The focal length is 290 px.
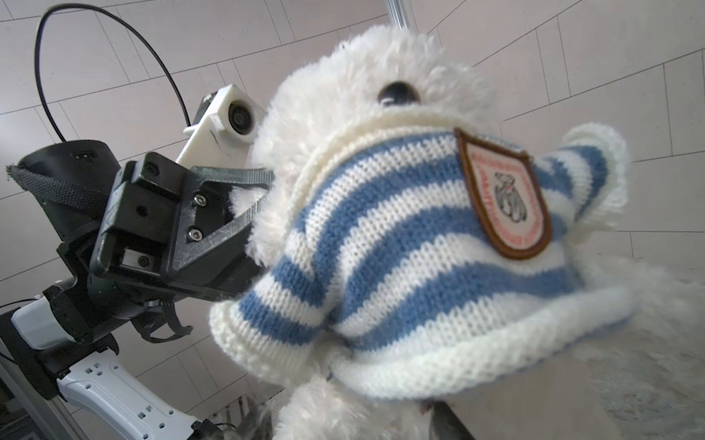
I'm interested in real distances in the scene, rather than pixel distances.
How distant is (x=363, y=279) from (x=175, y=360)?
0.700 metres

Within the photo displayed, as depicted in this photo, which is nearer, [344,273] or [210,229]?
[344,273]

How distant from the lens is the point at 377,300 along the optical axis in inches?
3.01

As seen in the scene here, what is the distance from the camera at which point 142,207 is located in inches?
6.30

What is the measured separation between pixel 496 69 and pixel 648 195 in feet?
1.183

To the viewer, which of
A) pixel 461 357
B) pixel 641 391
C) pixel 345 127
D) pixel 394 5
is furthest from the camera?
pixel 394 5

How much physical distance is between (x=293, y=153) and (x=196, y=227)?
0.083 m

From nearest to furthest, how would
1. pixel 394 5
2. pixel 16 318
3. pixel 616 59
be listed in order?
pixel 16 318 → pixel 616 59 → pixel 394 5

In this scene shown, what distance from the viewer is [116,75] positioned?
60.0cm

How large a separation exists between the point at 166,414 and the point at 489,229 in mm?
448

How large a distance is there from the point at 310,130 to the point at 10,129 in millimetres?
732

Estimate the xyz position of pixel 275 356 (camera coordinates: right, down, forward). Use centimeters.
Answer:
(-2.4, 4.0, 8.6)

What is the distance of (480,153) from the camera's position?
0.285ft

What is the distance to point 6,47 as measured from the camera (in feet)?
1.751

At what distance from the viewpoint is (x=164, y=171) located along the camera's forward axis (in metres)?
0.169

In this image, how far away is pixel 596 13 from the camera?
51.6 cm

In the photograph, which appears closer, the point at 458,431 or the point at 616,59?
the point at 458,431

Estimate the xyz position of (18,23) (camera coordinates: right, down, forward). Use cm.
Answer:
(-59.3, -32.7, 54.4)

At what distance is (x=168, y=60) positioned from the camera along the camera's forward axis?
0.642m

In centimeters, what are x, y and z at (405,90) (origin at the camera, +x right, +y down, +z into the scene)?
(1.8, -4.0, 10.4)

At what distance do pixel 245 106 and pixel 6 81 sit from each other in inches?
24.82

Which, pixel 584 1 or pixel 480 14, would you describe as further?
pixel 480 14

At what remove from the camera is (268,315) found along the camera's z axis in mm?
83
